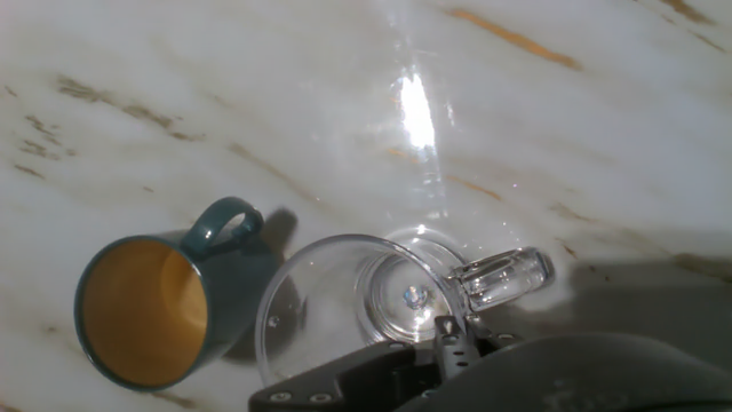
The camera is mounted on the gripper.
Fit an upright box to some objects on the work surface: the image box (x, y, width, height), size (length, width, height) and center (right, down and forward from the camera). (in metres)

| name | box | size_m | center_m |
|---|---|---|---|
| green ceramic mug | [74, 197, 204, 193] | [0.101, 0.081, 0.106] | [-0.099, 0.051, 0.324] |

